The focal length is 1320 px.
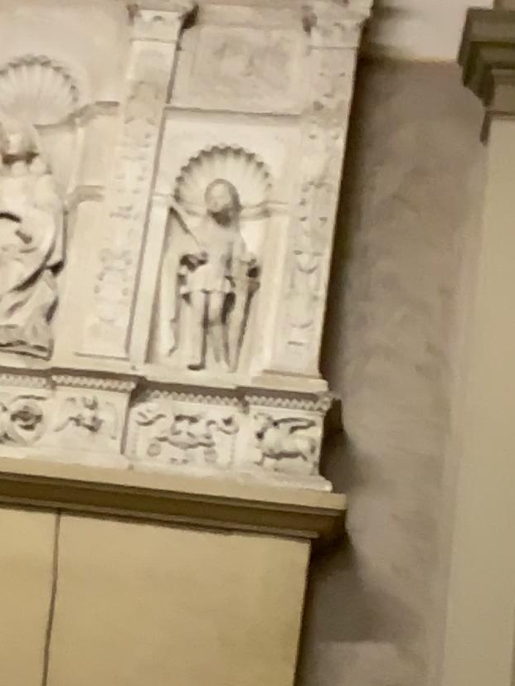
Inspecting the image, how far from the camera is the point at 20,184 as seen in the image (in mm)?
4190

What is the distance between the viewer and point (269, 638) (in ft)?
11.6

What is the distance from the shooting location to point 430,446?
3.97 meters

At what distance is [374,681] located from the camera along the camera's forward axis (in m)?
3.71

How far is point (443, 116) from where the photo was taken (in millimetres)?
4382

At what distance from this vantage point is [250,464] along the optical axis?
374 centimetres

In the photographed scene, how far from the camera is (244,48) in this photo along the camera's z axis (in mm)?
4327

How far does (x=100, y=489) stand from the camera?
367 cm

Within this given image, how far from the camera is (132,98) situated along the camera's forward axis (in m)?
4.27

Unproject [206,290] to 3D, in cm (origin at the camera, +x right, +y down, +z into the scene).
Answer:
(-15, -16, 403)
